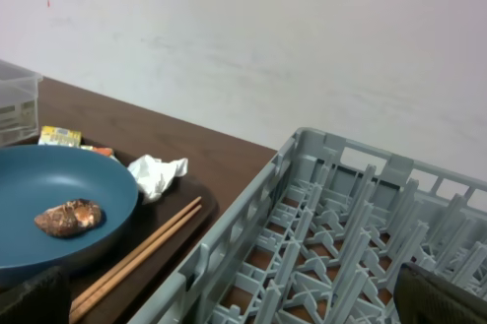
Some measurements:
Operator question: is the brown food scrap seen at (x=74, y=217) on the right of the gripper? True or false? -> false
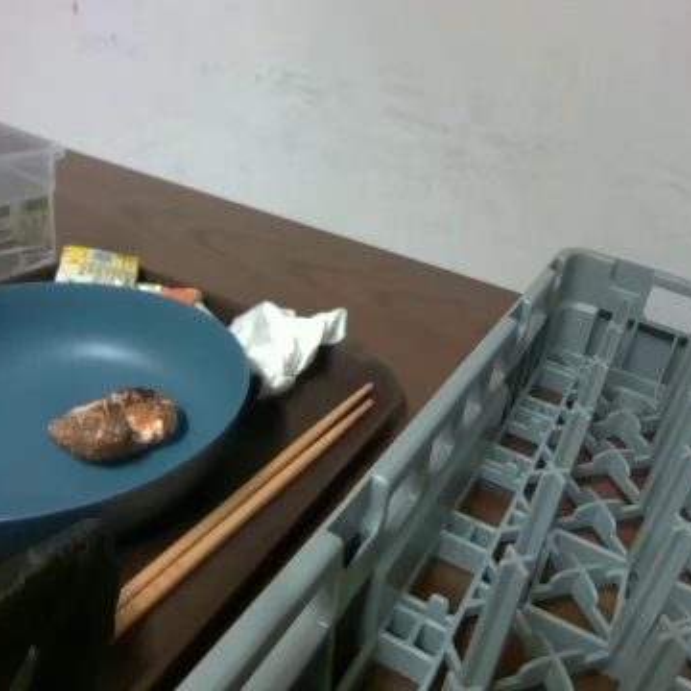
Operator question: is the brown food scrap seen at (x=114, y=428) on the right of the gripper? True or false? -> false
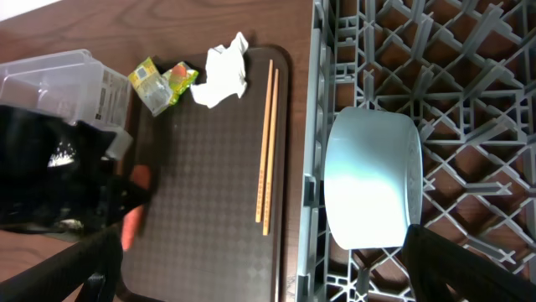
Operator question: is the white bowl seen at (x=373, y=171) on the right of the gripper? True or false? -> true
